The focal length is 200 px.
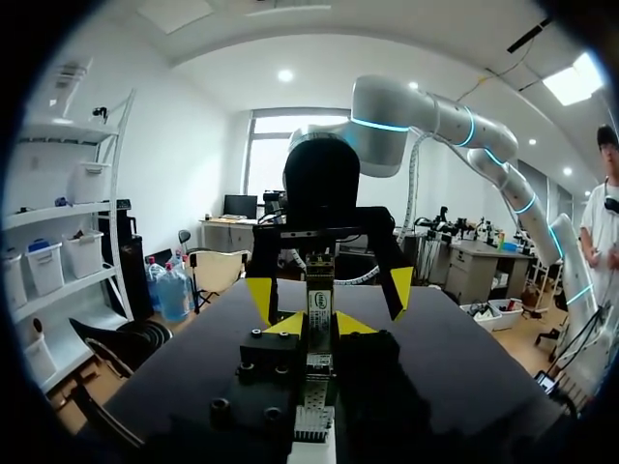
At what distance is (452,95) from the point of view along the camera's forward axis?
1666 millimetres

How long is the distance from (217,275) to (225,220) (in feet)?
4.80

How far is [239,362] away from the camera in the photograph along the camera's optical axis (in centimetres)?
26.9

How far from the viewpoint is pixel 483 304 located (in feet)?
4.76

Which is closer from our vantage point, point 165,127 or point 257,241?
point 257,241

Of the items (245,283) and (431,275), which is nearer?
(245,283)

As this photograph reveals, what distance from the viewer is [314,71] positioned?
5.834 ft

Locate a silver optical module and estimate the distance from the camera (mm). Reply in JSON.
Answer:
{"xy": [319, 306], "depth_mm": 103}

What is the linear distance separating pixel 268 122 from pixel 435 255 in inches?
126.86

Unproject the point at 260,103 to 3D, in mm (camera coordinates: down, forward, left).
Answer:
(-2082, 2614, 918)

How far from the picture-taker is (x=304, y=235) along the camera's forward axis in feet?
0.62

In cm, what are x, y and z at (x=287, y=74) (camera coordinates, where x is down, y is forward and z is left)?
(-194.4, 186.1, 37.7)

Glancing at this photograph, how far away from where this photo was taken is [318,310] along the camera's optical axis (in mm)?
103

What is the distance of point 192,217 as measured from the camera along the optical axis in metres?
2.35

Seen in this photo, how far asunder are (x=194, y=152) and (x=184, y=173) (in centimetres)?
34.5

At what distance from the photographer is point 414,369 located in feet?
0.87

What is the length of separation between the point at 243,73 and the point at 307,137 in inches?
103.19
